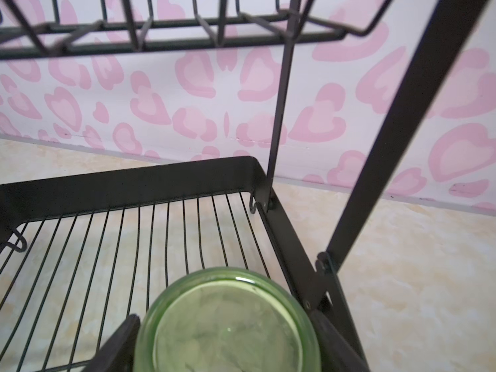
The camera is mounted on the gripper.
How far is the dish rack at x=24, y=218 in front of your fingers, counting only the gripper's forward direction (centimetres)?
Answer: 15.2 centimetres
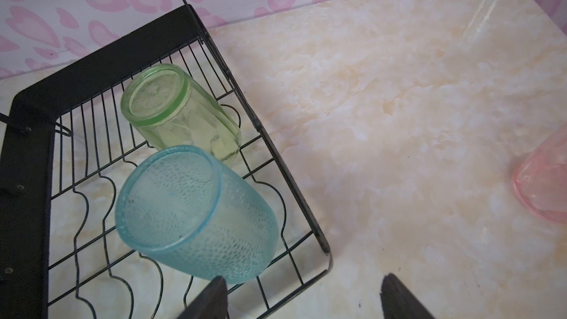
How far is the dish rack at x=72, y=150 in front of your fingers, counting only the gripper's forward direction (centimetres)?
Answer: 23.3 centimetres
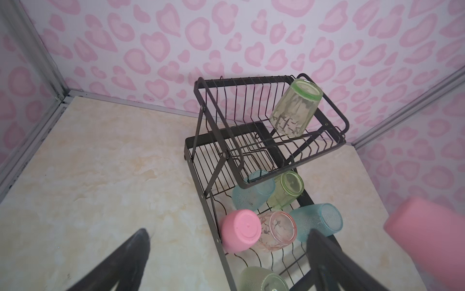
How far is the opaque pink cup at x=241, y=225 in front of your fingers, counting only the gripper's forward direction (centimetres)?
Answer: 14.8 centimetres
